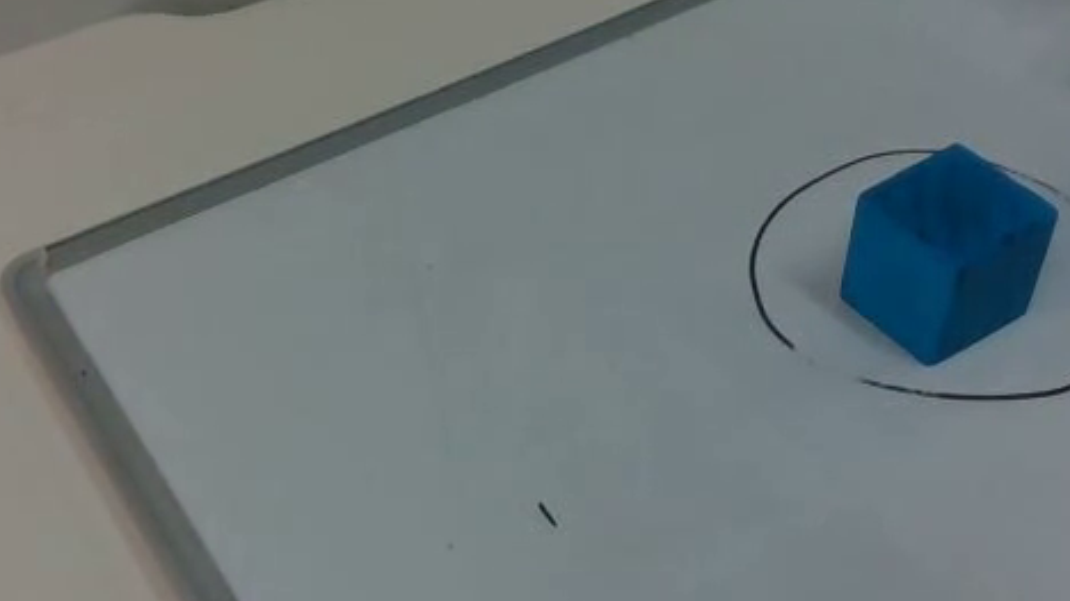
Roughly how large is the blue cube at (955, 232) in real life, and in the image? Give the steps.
True span ~ 7.0 cm
Endpoints: (889, 337), (998, 166)
Span in the image = sqrt((998 - 889)**2 + (337 - 166)**2) = 203 px
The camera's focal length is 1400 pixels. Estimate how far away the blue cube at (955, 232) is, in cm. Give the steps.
Distance = focal length * true span / span in the image = 1400 * 7.0 / 203 = 48.3 cm
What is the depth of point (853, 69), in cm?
64.5
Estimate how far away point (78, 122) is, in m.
0.660
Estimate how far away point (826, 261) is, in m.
0.561
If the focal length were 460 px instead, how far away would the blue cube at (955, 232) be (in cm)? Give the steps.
Distance = focal length * true span / span in the image = 460 * 7.0 / 203 = 15.9 cm
